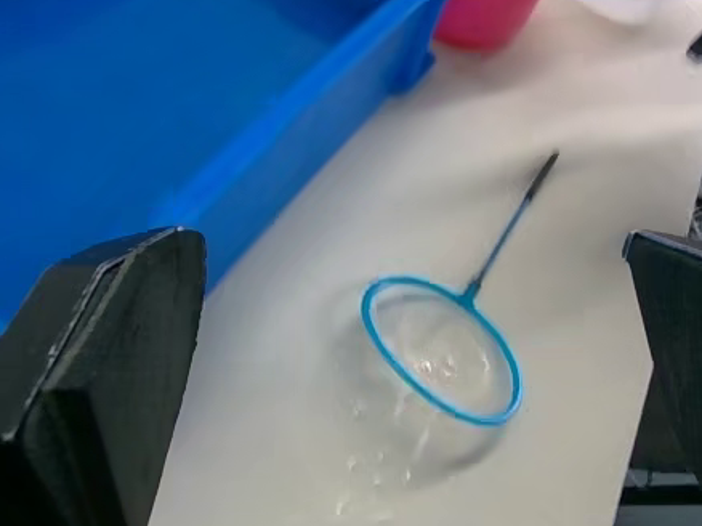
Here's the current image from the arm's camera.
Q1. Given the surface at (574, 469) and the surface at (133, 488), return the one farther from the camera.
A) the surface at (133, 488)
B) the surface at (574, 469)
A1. B

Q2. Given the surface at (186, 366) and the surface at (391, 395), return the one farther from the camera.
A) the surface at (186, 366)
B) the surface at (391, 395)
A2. B

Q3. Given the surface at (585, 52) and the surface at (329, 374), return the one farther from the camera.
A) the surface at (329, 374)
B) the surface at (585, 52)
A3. B

